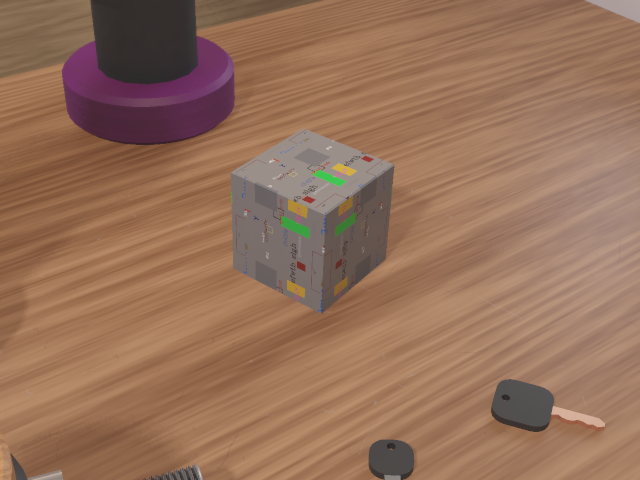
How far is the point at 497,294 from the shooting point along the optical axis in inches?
19.95

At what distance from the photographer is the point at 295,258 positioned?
1.573ft

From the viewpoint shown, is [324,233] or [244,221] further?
[244,221]

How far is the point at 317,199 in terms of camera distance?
1.510ft

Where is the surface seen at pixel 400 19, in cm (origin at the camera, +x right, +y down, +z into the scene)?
(7.1, -19.6, 81.8)

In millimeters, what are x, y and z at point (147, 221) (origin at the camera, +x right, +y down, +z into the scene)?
(-103, -11, 552)

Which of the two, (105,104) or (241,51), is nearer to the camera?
(105,104)

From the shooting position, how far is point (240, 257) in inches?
19.99

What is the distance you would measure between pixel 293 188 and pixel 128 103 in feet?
0.616

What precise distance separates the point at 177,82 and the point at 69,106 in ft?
0.257

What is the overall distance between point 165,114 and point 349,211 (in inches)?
7.71

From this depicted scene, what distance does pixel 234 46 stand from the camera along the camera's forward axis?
2.493 ft

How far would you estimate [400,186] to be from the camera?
59.3 cm

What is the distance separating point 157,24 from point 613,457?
38.4cm

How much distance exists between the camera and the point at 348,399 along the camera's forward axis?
1.438 feet

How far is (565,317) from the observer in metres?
0.493

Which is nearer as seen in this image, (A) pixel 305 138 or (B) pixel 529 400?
(B) pixel 529 400
